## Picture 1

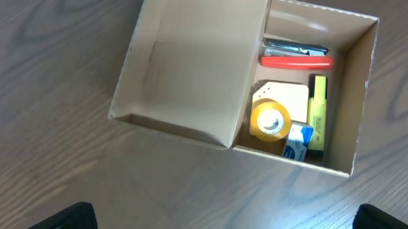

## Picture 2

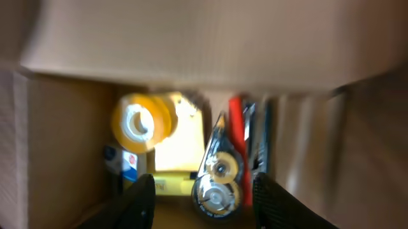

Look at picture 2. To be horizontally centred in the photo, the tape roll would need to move right.
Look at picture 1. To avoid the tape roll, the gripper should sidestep left.
